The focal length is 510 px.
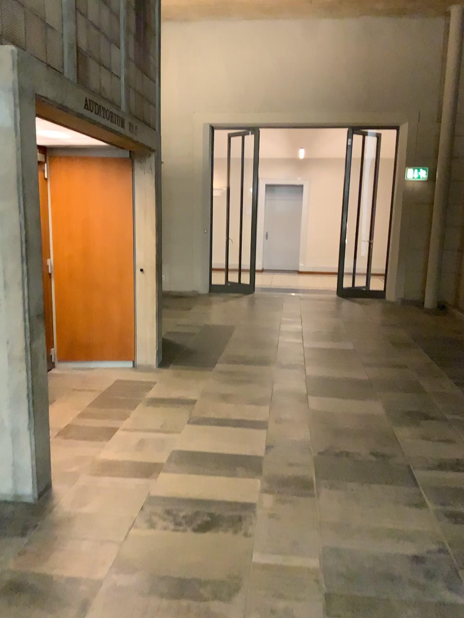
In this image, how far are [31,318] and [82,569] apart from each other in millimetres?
1202

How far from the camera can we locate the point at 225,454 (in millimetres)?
3322

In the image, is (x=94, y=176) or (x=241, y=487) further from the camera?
(x=94, y=176)

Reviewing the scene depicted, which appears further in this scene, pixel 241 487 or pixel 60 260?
pixel 60 260

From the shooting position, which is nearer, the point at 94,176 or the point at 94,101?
the point at 94,101

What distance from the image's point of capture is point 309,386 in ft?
15.2

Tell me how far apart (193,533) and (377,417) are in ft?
6.52

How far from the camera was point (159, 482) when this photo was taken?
2.95 m

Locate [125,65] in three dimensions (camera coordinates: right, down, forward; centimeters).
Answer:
(-95, -214, 464)

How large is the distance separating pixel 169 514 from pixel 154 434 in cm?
100

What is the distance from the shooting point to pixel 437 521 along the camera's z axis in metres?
2.63

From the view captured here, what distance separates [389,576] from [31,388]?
1.91m

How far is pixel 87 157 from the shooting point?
4613mm

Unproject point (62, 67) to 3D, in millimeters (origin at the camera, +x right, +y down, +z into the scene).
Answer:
(-1110, -1550, 3396)

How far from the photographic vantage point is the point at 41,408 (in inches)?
108

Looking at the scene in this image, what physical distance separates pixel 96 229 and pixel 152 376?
4.90ft

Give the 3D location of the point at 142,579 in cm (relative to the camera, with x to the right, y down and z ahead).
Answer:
(-37, 116, 216)

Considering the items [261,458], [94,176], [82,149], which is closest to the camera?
[261,458]

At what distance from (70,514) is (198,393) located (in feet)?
6.21

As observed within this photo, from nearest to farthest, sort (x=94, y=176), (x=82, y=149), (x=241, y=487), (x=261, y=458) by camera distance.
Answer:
(x=241, y=487) → (x=261, y=458) → (x=82, y=149) → (x=94, y=176)

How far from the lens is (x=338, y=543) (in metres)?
2.44

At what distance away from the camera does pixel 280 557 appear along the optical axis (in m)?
2.32

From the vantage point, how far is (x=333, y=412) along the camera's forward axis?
4.04 meters
